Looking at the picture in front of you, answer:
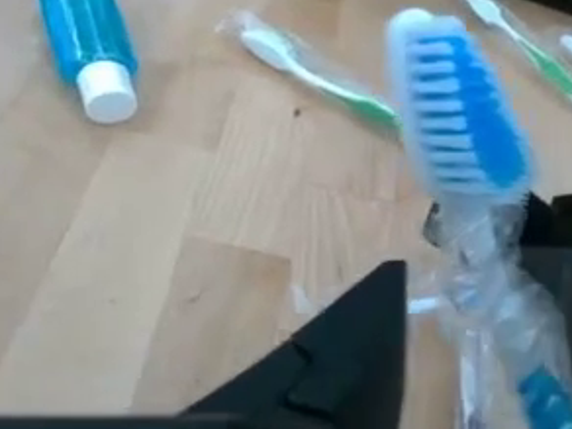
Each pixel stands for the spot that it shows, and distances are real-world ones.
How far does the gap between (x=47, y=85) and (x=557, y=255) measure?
0.884 feet

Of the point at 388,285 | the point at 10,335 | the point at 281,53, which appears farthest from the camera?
the point at 281,53

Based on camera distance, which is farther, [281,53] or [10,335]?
[281,53]

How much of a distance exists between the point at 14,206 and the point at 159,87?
3.66 inches

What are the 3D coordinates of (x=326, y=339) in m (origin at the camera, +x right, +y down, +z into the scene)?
(0.005, 0.015, 0.077)

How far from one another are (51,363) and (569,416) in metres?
0.195

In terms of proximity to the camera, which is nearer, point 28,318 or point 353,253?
point 28,318

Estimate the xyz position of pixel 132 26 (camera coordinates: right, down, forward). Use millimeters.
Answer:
(-82, -103, 366)

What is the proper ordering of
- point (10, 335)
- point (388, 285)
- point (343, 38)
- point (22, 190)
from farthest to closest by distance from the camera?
point (343, 38) → point (22, 190) → point (10, 335) → point (388, 285)

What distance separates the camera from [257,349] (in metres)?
0.272

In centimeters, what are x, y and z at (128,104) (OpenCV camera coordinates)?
(-7.2, -5.2, 31.9)

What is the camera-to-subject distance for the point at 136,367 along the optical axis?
0.858 ft

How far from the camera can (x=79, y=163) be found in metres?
0.310

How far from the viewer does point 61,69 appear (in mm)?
327

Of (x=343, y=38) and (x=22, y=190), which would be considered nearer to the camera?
(x=22, y=190)

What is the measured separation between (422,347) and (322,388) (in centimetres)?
22.9

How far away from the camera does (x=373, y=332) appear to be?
78 mm

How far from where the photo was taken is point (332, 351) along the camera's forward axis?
0.074m

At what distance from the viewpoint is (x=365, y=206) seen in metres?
0.324

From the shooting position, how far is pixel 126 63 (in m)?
0.327

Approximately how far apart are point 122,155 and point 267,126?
7.3 centimetres

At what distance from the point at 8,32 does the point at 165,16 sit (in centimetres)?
7.7

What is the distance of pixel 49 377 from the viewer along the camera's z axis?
0.255 meters
